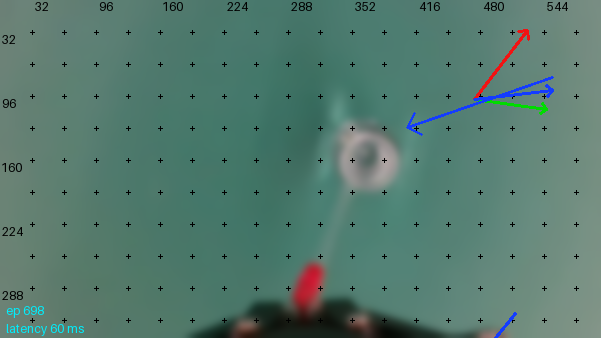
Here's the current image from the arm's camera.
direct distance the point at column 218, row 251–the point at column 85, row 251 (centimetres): 10
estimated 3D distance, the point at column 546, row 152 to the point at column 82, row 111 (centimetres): 35
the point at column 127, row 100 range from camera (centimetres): 48
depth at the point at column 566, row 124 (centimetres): 48
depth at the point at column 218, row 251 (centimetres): 50
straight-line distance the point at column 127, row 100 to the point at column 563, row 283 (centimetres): 36
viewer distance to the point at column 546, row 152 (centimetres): 48
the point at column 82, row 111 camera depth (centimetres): 49
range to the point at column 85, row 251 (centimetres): 50
